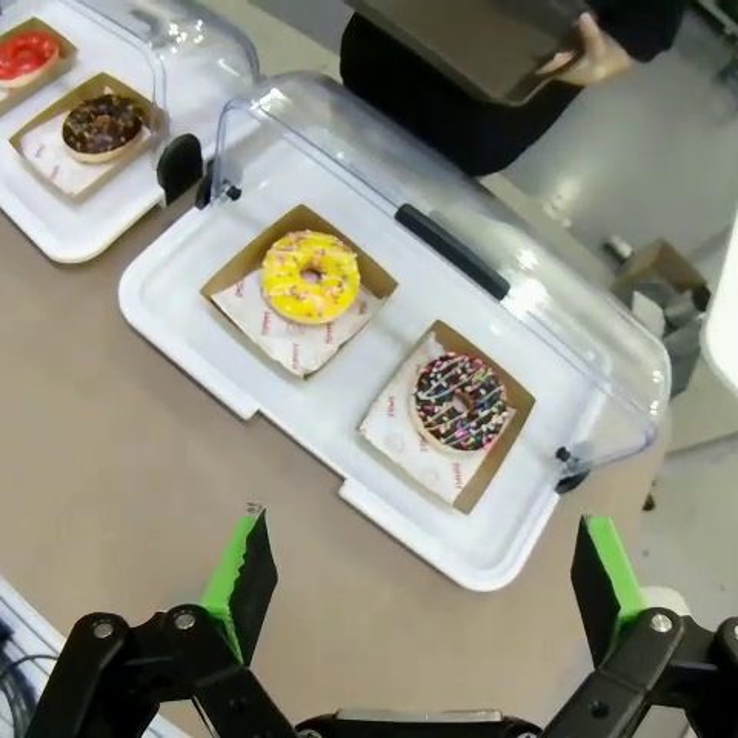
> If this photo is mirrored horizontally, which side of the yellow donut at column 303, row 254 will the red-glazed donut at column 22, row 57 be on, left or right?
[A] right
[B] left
[A]
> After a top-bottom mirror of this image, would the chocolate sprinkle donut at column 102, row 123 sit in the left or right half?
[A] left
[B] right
[A]
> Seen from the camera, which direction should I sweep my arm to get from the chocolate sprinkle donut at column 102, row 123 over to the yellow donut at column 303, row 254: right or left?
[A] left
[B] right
[B]
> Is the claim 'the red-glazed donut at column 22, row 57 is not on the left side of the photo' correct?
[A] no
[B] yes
[A]
